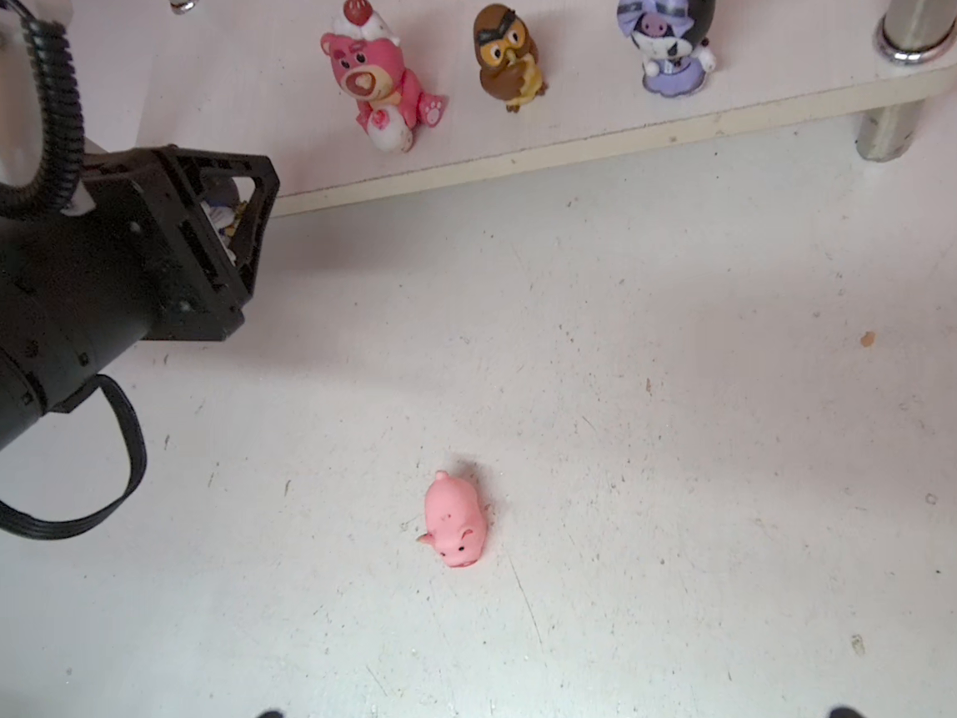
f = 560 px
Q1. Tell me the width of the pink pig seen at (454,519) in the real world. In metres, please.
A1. I'd say 0.034 metres.

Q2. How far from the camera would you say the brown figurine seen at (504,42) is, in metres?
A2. Around 0.269 metres.

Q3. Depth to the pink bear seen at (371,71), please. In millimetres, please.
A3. About 286 millimetres.

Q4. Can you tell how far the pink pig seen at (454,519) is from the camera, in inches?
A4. Close to 12.2 inches.

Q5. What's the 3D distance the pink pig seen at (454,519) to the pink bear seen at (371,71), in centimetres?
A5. Close to 22.1 centimetres.

